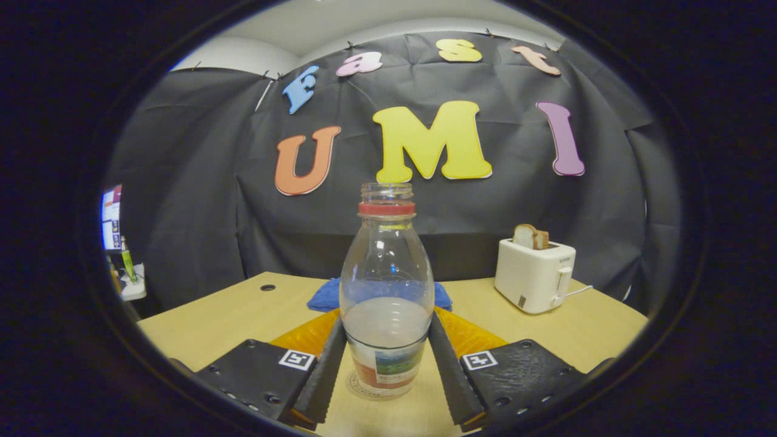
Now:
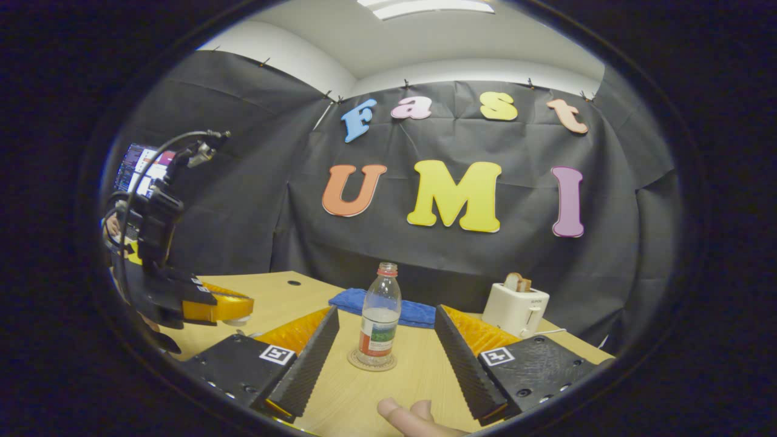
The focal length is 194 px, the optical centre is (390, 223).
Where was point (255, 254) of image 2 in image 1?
[226, 263]
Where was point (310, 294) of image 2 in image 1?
[288, 297]
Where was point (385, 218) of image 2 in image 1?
[351, 184]
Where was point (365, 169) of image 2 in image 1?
[316, 134]
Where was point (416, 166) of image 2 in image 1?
[375, 117]
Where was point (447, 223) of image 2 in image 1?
[426, 175]
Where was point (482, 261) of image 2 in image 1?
[480, 215]
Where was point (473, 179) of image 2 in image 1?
[447, 120]
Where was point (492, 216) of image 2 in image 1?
[480, 158]
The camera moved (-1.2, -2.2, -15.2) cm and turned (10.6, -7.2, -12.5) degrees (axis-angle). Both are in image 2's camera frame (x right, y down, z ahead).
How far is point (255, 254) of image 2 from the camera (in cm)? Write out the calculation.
In image 1: (226, 263)
Lens distortion: too large to triangulate
Estimated depth ≈ 94.9 cm
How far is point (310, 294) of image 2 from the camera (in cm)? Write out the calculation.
In image 1: (288, 297)
Lens distortion: too large to triangulate
Estimated depth ≈ 63.7 cm
